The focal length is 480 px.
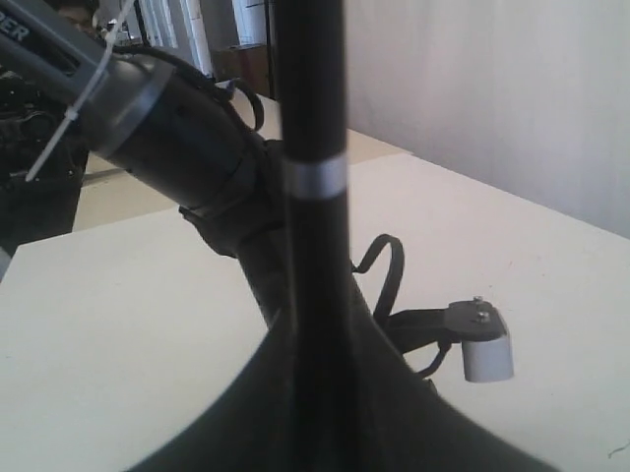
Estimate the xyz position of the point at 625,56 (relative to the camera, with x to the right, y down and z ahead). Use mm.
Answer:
(411, -210, 644)

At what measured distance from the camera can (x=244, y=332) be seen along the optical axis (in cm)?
51.8

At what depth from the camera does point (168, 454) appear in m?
0.07

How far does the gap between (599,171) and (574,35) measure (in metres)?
0.20

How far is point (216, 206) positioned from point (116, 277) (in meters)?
0.49

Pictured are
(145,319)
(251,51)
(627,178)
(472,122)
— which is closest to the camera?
(145,319)

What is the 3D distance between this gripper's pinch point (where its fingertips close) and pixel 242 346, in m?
0.40

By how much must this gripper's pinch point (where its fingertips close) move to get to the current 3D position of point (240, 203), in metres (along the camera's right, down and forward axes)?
(-0.041, -0.040, 0.141)

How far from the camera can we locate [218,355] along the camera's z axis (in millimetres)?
487

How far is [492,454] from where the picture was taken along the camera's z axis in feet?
0.21

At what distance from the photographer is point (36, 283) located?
0.70 m

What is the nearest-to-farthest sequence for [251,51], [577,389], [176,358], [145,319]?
1. [577,389]
2. [176,358]
3. [145,319]
4. [251,51]

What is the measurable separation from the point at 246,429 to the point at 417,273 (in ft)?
1.75

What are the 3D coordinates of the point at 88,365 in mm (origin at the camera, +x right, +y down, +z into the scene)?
(-231, 154, 501)

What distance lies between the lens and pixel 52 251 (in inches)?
31.95

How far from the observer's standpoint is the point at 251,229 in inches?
10.46

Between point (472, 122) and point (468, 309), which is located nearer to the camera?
point (468, 309)

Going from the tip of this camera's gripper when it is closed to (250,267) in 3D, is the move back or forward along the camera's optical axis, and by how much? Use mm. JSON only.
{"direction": "forward", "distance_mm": 150}

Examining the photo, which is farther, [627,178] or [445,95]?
[445,95]

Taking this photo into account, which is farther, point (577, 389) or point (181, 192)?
point (577, 389)

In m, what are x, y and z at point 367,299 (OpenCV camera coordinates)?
(0.060, 0.094, 0.544)

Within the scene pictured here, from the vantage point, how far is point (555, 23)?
739 mm

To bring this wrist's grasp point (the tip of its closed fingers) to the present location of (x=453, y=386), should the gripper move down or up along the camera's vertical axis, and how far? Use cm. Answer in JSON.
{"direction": "down", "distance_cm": 11.0}

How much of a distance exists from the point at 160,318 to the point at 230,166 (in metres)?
0.38

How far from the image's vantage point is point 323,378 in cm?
8.7

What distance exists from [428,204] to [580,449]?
1.609ft

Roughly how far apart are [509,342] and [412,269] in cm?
36.5
